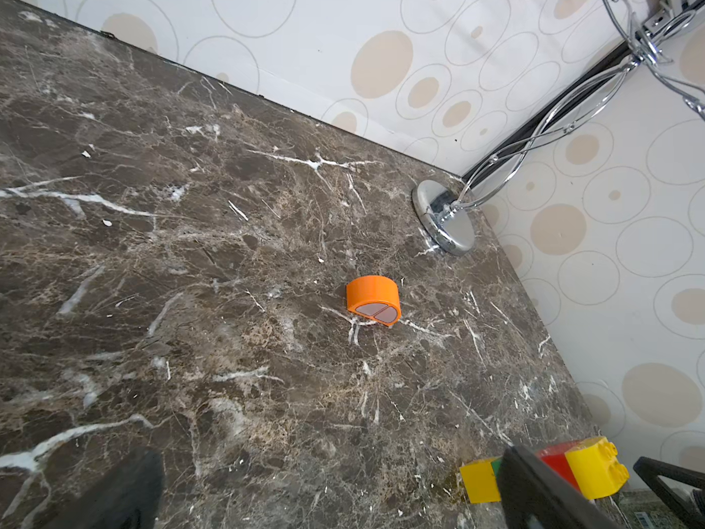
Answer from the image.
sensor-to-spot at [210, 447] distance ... 225 millimetres
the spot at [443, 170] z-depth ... 849 millimetres
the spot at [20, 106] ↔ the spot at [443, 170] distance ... 772 millimetres
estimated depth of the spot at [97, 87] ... 305 millimetres
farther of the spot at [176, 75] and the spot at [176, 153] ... The spot at [176, 75]
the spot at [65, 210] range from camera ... 236 millimetres
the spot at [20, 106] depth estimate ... 250 millimetres
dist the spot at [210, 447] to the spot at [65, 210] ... 193 millimetres
